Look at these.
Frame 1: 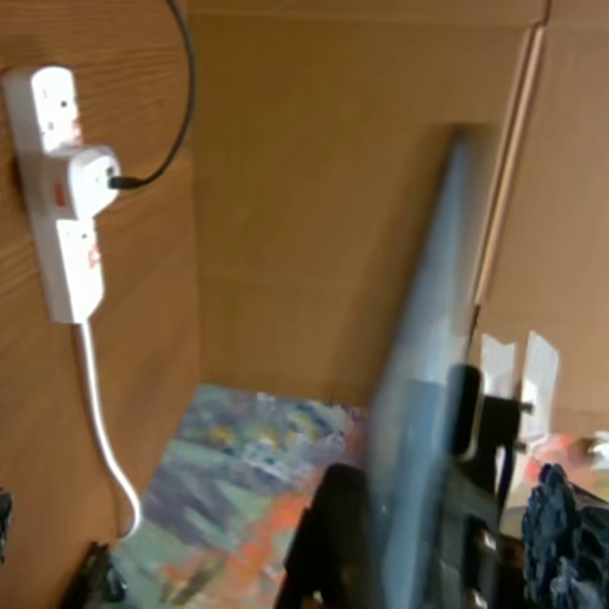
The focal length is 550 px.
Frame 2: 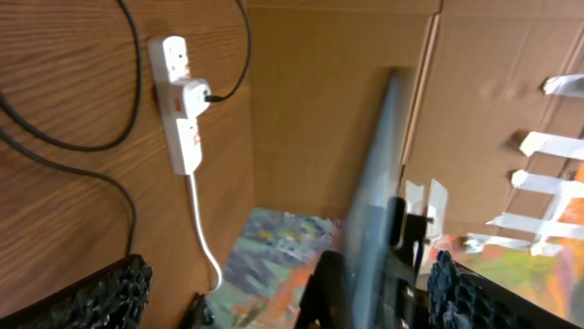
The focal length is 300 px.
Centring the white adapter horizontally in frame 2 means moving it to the right.
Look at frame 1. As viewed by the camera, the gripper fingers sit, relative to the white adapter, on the right.
